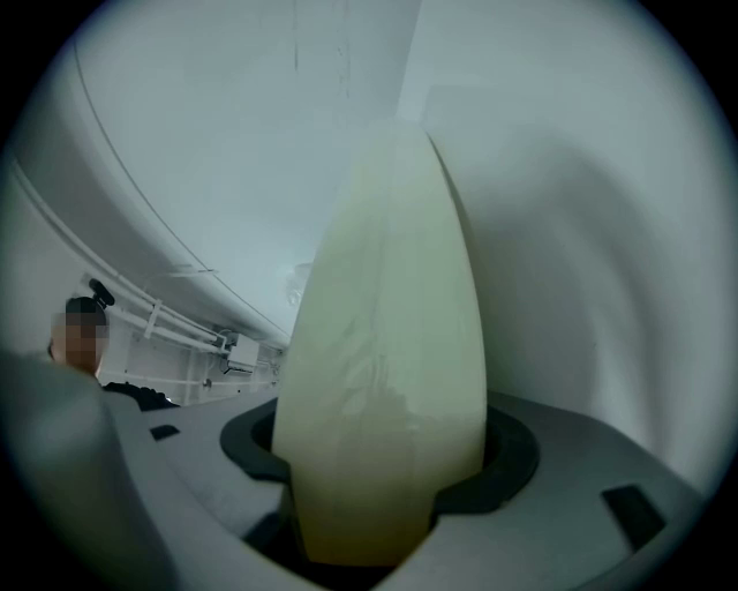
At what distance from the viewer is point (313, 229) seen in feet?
3.03

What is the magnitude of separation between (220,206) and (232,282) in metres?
0.95

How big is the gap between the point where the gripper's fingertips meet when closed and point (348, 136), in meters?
0.75

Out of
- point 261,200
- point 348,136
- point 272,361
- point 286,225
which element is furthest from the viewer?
point 272,361

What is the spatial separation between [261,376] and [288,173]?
16.176 ft

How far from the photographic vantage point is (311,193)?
719 mm

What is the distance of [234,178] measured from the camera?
1.915ft

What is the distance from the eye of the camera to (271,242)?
1003mm

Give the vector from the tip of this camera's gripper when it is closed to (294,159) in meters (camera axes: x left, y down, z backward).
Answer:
(0.298, -0.598, -0.459)

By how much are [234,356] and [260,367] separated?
1.70 meters

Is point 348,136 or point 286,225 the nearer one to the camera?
point 348,136

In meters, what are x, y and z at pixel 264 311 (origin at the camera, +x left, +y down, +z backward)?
(1.388, 0.201, -2.081)

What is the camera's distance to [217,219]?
2.542 ft

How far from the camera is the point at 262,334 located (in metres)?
3.30

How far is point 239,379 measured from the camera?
9.724 ft

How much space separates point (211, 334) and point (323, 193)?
2.47 m

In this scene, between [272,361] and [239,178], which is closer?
[239,178]

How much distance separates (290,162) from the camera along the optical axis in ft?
1.87

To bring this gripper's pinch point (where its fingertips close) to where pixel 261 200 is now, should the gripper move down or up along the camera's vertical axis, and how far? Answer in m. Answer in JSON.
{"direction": "up", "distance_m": 0.524}

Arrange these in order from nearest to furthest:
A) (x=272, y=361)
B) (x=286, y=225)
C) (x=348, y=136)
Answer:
(x=348, y=136), (x=286, y=225), (x=272, y=361)

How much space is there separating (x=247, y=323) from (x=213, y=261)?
194.5cm

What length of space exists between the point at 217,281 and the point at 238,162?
1323mm

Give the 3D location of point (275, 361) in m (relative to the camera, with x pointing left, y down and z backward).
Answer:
(2.915, 2.017, -4.759)

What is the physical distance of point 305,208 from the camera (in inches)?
31.23

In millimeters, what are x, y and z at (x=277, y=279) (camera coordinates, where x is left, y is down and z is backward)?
(814, -138, -1416)

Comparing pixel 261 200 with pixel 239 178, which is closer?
pixel 239 178
